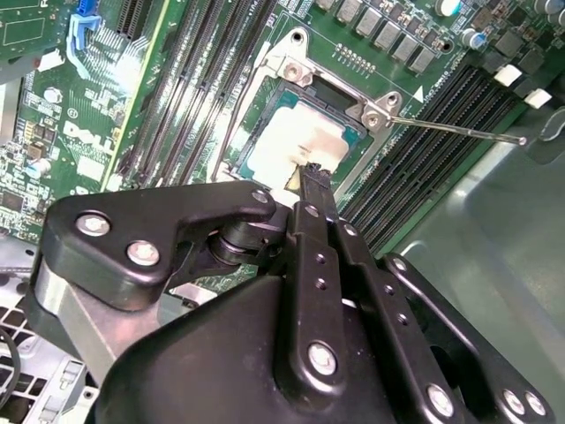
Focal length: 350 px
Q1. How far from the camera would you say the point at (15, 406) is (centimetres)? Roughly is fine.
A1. Approximately 21 cm.

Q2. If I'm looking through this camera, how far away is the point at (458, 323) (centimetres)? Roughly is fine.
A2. Approximately 10 cm.

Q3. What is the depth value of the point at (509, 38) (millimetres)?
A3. Approximately 155 mm.

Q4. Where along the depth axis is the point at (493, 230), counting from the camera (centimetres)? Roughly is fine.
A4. Approximately 17 cm.

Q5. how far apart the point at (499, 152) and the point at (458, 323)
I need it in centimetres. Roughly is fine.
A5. Approximately 13 cm.

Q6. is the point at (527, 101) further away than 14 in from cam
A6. No.

